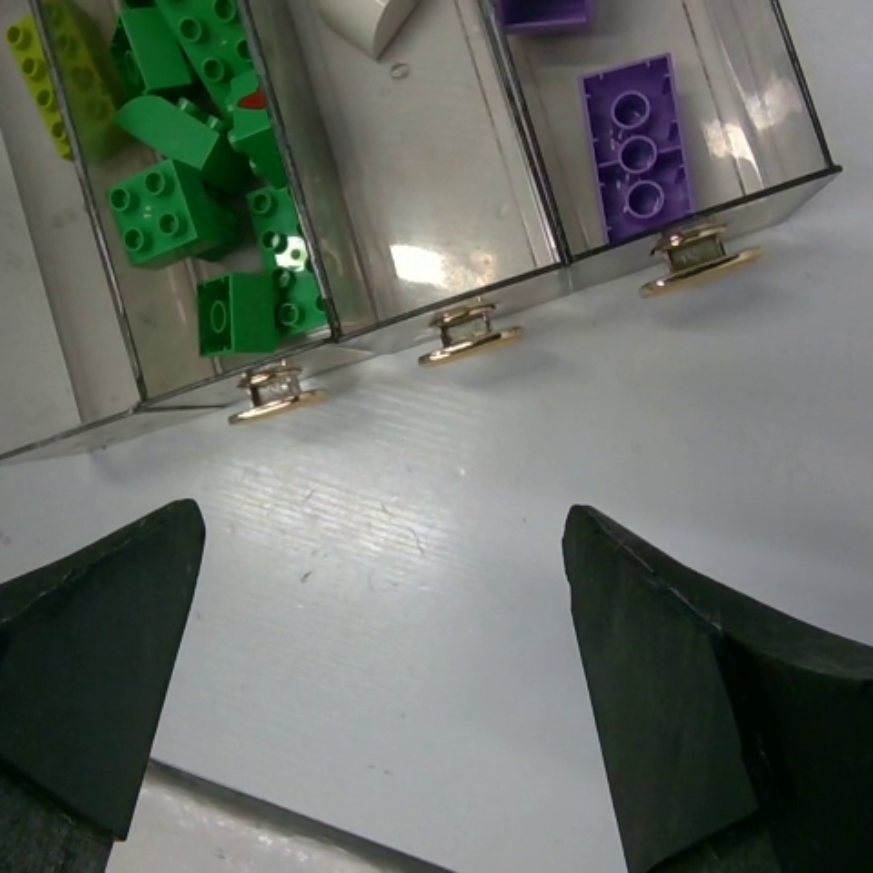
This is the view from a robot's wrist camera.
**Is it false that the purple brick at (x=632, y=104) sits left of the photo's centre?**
yes

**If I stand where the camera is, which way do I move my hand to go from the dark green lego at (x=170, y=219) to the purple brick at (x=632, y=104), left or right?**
right

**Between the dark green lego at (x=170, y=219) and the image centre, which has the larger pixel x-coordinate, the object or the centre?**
the centre

